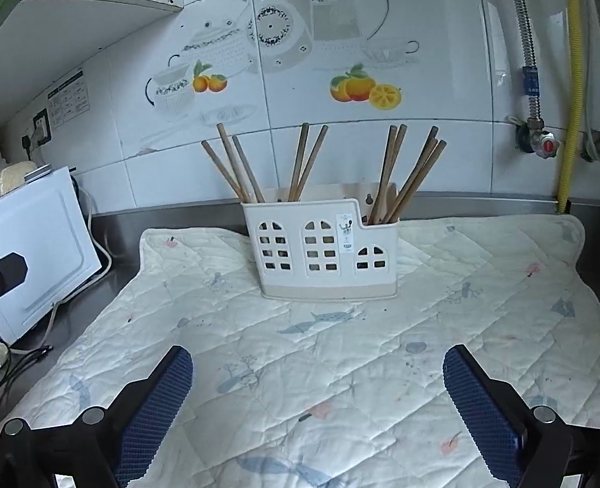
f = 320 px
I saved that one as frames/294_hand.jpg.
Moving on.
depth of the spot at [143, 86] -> It's about 493 millimeters away.
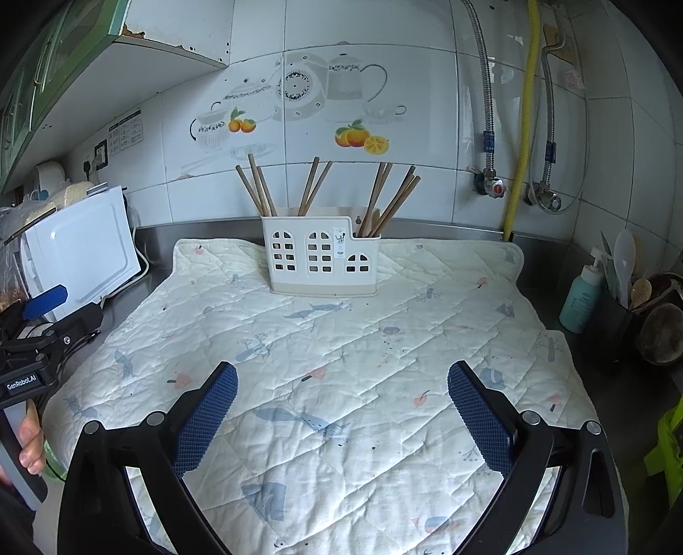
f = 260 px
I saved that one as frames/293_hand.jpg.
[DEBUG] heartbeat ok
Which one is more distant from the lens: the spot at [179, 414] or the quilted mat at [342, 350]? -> It would be the quilted mat at [342, 350].
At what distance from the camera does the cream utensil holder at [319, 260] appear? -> Maybe 427 millimeters.
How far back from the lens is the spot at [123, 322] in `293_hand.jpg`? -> Its depth is about 399 millimeters.
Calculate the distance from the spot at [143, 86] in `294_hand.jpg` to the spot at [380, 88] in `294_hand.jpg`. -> 414 millimeters or so.
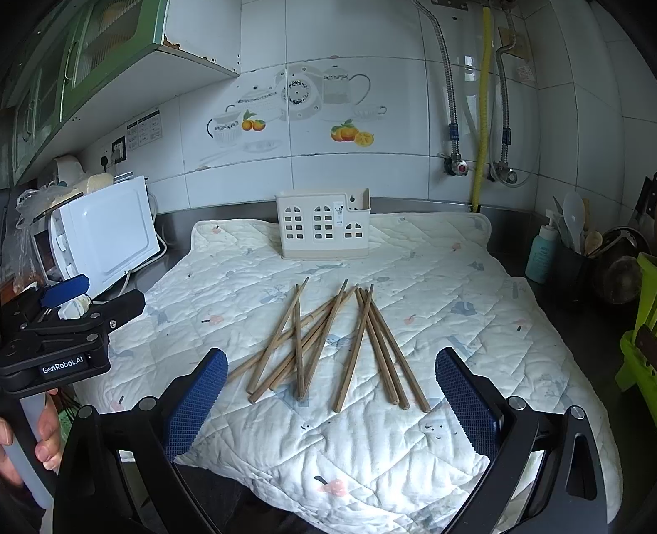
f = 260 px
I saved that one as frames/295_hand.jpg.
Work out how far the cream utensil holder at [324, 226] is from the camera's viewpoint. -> Close to 521 millimeters.
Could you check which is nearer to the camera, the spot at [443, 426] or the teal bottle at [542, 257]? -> Pretty sure it's the spot at [443, 426].
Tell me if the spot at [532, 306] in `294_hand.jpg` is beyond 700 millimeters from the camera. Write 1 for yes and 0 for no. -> 0
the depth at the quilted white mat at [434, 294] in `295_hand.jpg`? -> 402 millimeters.
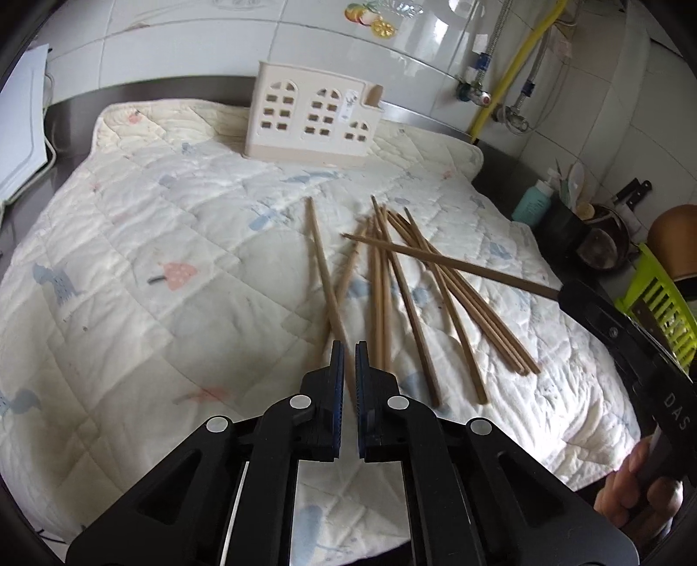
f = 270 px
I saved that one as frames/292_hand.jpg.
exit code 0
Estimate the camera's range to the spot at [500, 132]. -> Estimated at 511 millimeters.
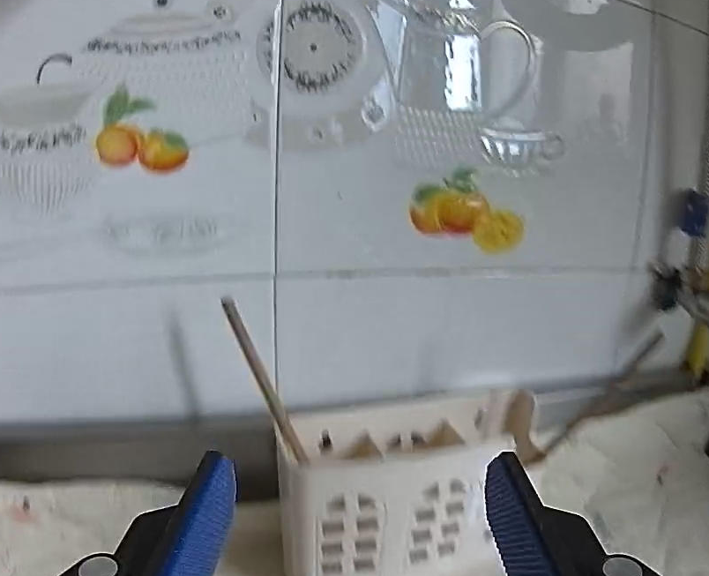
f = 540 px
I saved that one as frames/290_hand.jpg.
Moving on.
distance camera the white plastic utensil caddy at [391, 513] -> Approximately 323 millimeters.
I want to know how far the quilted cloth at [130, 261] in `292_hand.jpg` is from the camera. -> 157 millimeters, roughly.
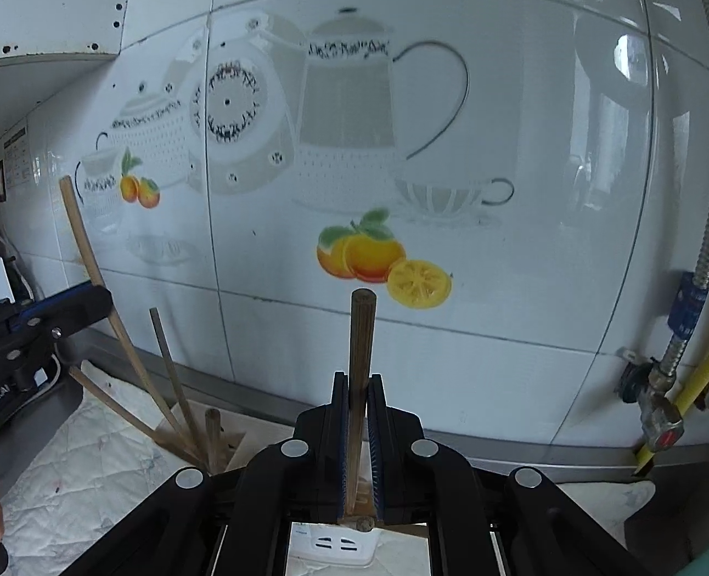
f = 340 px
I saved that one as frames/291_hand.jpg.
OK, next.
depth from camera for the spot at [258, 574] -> Roughly 37 millimeters.
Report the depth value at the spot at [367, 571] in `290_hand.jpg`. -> Close to 334 millimeters.
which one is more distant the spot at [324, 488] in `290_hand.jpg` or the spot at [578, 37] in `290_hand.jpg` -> The farther one is the spot at [578, 37] in `290_hand.jpg`.
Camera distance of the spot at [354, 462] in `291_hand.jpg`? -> Its depth is about 131 millimeters.
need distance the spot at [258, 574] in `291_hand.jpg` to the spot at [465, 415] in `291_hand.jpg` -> About 272 millimeters.
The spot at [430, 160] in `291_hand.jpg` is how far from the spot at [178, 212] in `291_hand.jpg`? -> Approximately 219 millimeters.
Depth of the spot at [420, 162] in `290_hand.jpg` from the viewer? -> Looks like 393 millimeters.
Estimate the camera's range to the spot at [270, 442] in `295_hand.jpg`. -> 191 millimeters or so.
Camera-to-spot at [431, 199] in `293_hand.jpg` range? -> Somewhere near 465 millimeters.
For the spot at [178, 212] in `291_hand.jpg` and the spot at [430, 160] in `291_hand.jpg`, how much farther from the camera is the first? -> Something like 69 millimeters.
